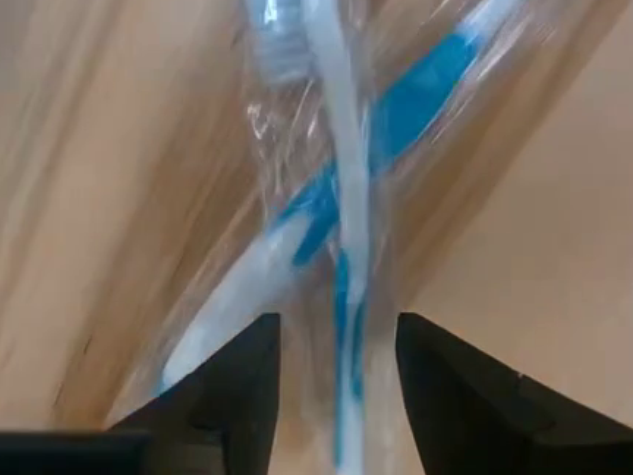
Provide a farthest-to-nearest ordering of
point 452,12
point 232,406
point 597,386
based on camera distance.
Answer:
point 597,386, point 452,12, point 232,406

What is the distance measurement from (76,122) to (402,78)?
73mm

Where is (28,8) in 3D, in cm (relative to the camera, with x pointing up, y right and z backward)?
(4.9, -6.2, -9.9)

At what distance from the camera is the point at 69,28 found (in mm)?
100

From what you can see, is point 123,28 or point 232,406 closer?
point 232,406

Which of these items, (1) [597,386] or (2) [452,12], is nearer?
(2) [452,12]

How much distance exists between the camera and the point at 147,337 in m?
0.12

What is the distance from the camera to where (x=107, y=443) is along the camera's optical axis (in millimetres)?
33

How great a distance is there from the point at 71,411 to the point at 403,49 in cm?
12.9

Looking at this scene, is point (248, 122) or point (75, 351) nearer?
point (248, 122)

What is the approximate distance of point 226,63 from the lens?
4.01 inches

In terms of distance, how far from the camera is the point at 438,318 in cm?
11.9

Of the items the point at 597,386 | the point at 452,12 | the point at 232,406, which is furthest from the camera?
the point at 597,386

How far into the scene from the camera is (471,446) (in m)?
0.07

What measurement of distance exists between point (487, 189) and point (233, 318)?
6.8cm

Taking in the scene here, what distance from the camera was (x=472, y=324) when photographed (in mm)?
119

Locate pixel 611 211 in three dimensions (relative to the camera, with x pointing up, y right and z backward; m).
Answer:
(0.006, 0.067, -0.109)

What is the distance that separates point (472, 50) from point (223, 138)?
0.06 metres

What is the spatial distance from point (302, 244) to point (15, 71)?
0.07 m

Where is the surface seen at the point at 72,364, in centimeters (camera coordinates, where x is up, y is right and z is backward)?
(-3.5, -6.7, -12.7)

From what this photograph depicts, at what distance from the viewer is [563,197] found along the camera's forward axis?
0.11 m

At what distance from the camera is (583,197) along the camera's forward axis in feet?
0.36

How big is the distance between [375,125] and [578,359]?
79mm
